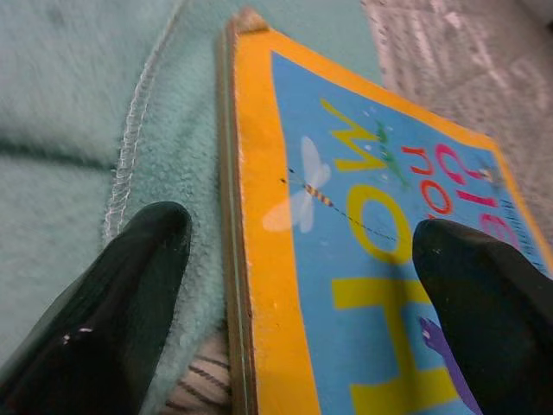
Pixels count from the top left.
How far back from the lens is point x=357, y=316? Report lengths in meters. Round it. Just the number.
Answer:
0.10
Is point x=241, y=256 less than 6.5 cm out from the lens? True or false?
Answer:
False.
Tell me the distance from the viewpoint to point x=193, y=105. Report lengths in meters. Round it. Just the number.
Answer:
0.11
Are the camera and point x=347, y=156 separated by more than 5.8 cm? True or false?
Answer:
True.
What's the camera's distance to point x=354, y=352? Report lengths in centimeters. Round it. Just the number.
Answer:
9
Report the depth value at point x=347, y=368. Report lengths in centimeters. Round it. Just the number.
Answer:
9
